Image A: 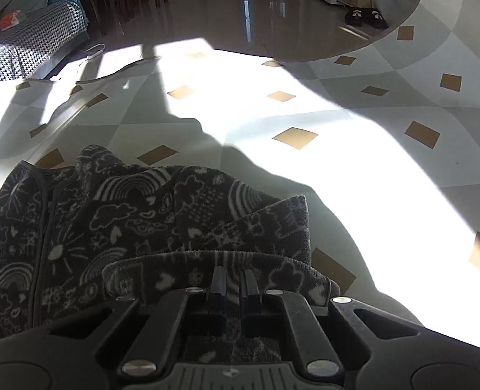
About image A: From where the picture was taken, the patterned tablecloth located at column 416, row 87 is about 486 millimetres away.
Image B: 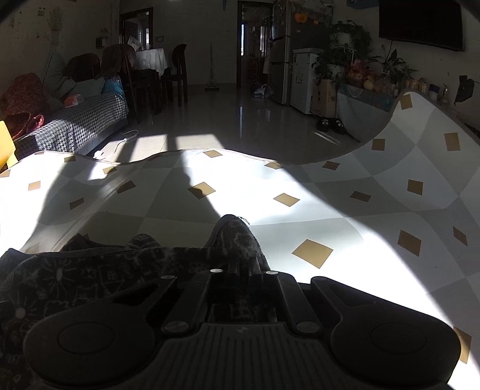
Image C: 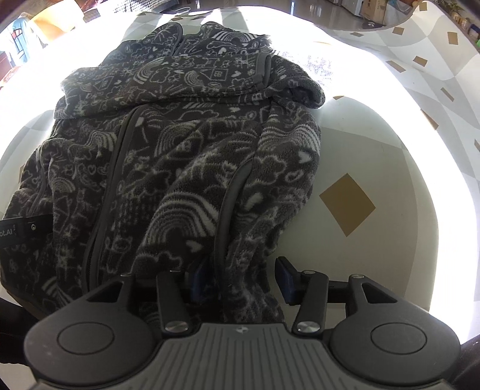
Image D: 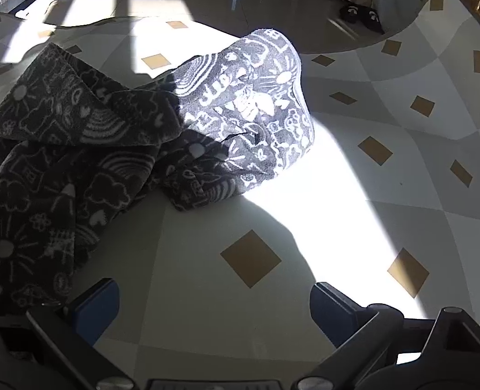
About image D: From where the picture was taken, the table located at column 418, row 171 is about 395 millimetres away.
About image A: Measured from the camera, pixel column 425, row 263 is 221 millimetres away.
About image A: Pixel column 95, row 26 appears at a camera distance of 1707 millimetres.
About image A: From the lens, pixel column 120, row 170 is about 293 millimetres away.
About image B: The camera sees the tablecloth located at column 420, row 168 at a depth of 405 millimetres.
